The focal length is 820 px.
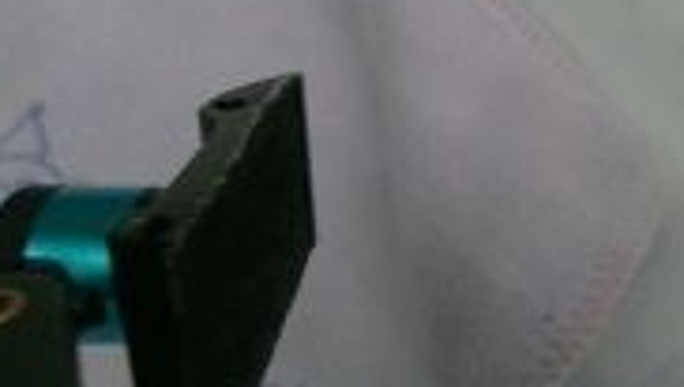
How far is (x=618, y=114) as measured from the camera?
0.143m

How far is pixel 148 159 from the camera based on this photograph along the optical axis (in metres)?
0.166

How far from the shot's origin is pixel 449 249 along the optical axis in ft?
0.473

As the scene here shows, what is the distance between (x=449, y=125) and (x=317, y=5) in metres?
0.039

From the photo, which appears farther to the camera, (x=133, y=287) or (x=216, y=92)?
(x=216, y=92)

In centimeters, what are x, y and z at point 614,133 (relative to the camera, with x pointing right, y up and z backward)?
(4.9, 1.1, -14.2)

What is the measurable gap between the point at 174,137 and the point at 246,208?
3.26 inches

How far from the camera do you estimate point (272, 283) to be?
0.310 feet

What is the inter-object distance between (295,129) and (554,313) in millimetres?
57

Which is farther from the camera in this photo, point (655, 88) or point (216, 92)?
point (216, 92)

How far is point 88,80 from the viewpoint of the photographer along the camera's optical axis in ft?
0.582

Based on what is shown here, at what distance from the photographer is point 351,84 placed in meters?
0.158

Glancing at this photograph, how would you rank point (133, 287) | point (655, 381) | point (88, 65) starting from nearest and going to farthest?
point (133, 287), point (655, 381), point (88, 65)

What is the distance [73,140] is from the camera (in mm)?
174

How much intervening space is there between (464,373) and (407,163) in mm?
38

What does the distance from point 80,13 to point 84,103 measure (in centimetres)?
2.2

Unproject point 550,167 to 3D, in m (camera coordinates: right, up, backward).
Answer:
(0.037, 0.005, -0.143)

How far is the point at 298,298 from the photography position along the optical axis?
14.9 centimetres

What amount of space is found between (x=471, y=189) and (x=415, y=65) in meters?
0.027

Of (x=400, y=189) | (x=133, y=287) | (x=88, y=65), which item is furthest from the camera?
(x=88, y=65)

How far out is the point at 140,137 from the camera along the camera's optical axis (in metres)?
0.169

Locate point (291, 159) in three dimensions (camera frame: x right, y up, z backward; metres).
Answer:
(-0.006, 0.004, -0.104)

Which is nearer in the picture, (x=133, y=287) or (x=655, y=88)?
(x=133, y=287)
